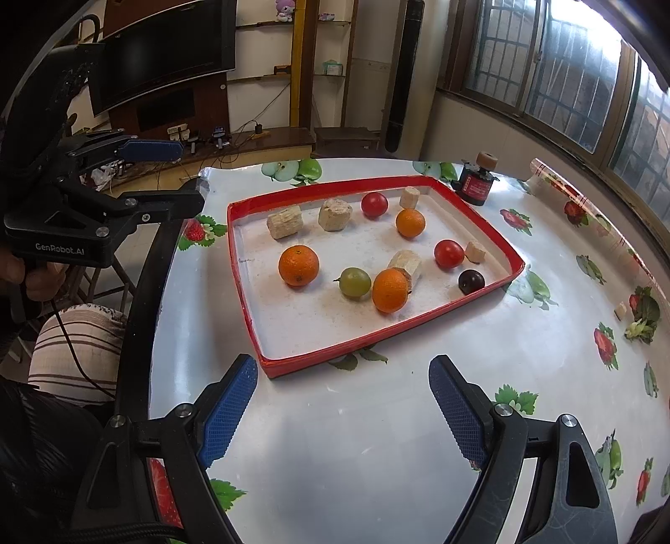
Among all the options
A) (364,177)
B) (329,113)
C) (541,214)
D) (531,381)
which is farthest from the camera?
(329,113)

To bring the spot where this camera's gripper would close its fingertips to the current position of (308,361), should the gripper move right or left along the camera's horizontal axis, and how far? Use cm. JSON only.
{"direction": "left", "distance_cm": 2.4}

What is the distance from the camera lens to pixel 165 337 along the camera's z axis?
0.170 meters

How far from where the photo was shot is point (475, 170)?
35.5 centimetres

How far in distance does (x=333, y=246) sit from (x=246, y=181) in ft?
0.616

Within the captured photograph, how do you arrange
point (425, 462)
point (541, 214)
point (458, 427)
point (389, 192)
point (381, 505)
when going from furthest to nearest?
point (541, 214), point (389, 192), point (425, 462), point (381, 505), point (458, 427)

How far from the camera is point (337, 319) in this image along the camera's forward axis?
21.5cm

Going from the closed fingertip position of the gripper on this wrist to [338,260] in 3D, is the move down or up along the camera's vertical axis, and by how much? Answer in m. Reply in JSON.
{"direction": "up", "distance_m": 0.065}

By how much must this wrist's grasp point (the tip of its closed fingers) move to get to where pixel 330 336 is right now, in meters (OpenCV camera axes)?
(-0.010, 0.002, 0.075)

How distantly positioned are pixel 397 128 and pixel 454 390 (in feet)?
6.620

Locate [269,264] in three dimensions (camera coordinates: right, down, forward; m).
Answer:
(-0.071, -0.024, 0.247)

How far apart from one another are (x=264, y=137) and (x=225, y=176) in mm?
1668

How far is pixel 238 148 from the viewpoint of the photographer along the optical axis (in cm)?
147.6

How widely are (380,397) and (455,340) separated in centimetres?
8.8

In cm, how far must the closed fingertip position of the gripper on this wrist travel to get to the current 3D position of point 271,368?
5.8

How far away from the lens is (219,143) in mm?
1434

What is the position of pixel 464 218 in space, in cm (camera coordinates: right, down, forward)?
(17.0, -9.8, 32.1)

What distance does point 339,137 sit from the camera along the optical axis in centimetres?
134.3

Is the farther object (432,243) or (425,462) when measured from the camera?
(432,243)

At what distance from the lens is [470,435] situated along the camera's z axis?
69 mm

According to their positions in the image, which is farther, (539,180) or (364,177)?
(539,180)

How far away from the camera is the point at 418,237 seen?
0.295m

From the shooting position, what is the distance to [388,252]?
27.3cm

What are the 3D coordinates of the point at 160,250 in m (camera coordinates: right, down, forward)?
(-0.210, -0.044, 0.243)

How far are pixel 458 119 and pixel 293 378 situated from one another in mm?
2047

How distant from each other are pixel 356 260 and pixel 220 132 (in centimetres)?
179.1

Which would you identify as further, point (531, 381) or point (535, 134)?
point (535, 134)
